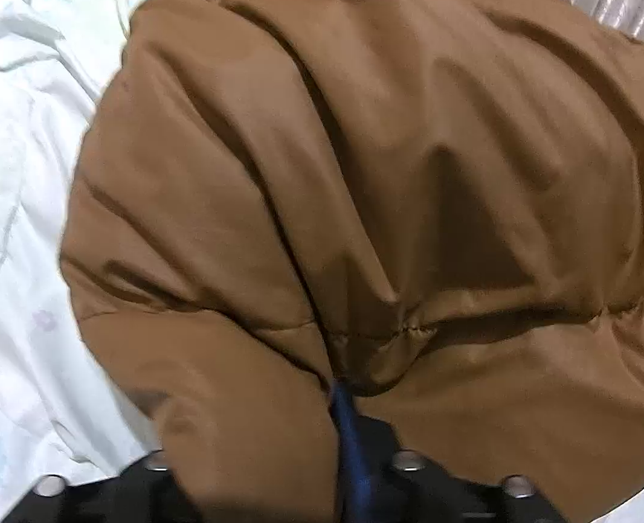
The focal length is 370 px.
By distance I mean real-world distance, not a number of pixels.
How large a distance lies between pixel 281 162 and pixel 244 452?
67 millimetres

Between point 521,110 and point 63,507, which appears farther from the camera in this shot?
point 521,110

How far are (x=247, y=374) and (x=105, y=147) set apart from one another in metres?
0.07

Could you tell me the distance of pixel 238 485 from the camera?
6.7cm

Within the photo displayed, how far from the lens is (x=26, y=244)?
162mm

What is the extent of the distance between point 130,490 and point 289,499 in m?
0.04

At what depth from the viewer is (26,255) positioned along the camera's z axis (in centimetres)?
15.9

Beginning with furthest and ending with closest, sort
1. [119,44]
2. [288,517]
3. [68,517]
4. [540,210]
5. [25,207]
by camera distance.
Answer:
1. [119,44]
2. [25,207]
3. [540,210]
4. [288,517]
5. [68,517]

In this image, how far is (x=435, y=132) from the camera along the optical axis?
0.09 m

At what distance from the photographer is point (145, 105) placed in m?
0.09

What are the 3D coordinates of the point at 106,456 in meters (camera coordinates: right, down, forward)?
(-0.092, 0.082, 0.124)

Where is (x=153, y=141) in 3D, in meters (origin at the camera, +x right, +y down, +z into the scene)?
(-0.041, -0.032, 0.084)

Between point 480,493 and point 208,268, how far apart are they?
8.5 centimetres

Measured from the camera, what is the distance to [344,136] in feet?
0.30

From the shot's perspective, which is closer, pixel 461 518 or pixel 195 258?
pixel 461 518

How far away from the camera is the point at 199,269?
86mm

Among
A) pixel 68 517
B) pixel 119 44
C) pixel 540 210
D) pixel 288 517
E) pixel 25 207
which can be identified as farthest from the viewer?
pixel 119 44

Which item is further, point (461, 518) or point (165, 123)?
point (165, 123)

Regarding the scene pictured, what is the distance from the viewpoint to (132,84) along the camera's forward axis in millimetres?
87

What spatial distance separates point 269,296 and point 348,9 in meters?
0.09

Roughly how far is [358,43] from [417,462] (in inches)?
4.32

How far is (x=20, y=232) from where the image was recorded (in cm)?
16.4

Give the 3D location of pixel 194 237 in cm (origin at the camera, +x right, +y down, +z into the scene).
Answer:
(-3.0, -0.6, 8.5)
